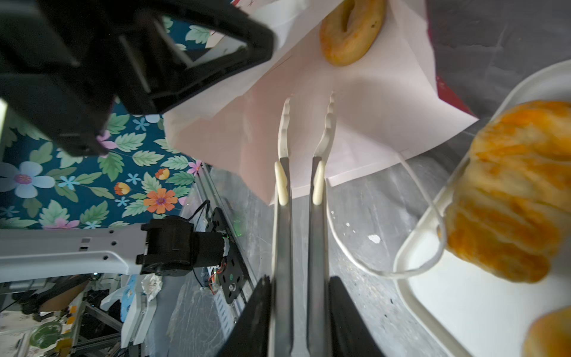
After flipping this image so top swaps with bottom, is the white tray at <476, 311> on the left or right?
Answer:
Right
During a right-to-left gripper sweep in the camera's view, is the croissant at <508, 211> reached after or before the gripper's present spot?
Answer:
Before
